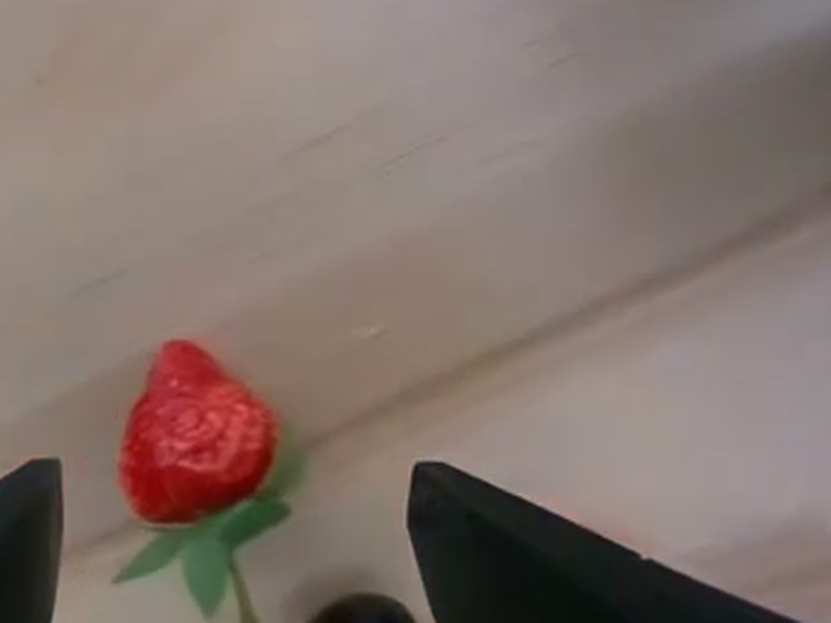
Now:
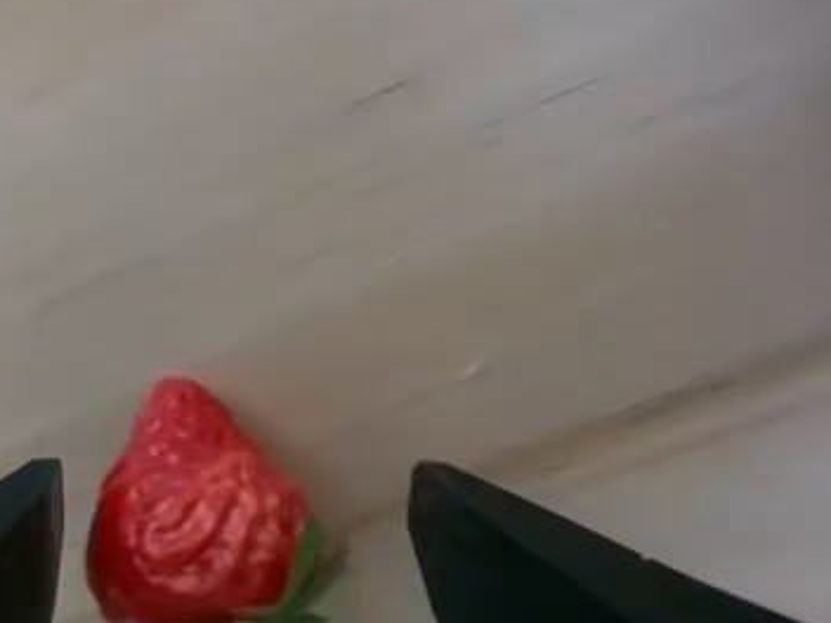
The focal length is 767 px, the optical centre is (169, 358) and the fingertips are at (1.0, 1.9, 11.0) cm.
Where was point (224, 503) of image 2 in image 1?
[227, 412]
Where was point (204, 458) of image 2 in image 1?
[209, 385]
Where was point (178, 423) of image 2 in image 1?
[186, 366]
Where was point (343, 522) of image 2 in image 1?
[300, 439]
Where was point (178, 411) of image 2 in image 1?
[185, 359]
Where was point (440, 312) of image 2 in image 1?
[353, 290]
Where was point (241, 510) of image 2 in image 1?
[239, 416]
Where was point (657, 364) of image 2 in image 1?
[496, 323]
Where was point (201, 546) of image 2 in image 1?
[214, 439]
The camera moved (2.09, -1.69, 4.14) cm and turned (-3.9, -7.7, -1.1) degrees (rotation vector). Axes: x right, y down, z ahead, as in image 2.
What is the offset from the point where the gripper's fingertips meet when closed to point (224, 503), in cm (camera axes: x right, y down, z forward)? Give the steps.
Same point in image 1: (227, 412)
Lens distortion: small
Without the rotation = (227, 412) rotated by (3.9, 7.7, 1.1) degrees = (332, 362)
Shift in y = 362 − 503 = -141 px
Pixels from centre = 362 − 358 = 4 px
Depth = (focal length × move down − pixels from centre × move ahead) / shift = (767 × (-1.69) − 4 × 4.14) / (-141) = (-1296.23 − 16.56) / (-141) = -1312.79 / (-141) = 9.3 cm
Right of the camera = (x − centre x) × depth / focal length = (224 − 169) × 9.3 / 767 = 0.7 cm
Down from the camera = (y − centre y) × depth / focal length = (503 − 358) × 9.3 / 767 = 1.8 cm
Offset = (right, down, depth) − fingertips = (0.7, 1.8, 9.3) − (1.0, 1.9, 11.0) = (-0.3, -0.1, -1.7) cm
Between the fingers? yes
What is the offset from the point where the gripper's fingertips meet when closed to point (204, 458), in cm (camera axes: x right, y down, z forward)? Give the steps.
Same point in image 1: (209, 385)
Lens distortion: small
Without the rotation = (209, 385) rotated by (3.9, 7.7, 1.1) degrees = (314, 334)
Shift in y = 334 − 458 = -124 px
Pixels from centre = 334 − 358 = -24 px
Depth = (focal length × move down − pixels from centre × move ahead) / shift = (767 × (-1.69) − (-24) × 4.14) / (-124) = (-1296.23 − (-99.36)) / (-124) = -1196.87 / (-124) = 9.7 cm
Right of the camera = (x − centre x) × depth / focal length = (204 − 169) × 9.7 / 767 = 0.4 cm
Down from the camera = (y − centre y) × depth / focal length = (458 − 358) × 9.7 / 767 = 1.3 cm
Offset = (right, down, depth) − fingertips = (0.4, 1.3, 9.7) − (1.0, 1.9, 11.0) = (-0.6, -0.6, -1.3) cm
Between the fingers? maybe
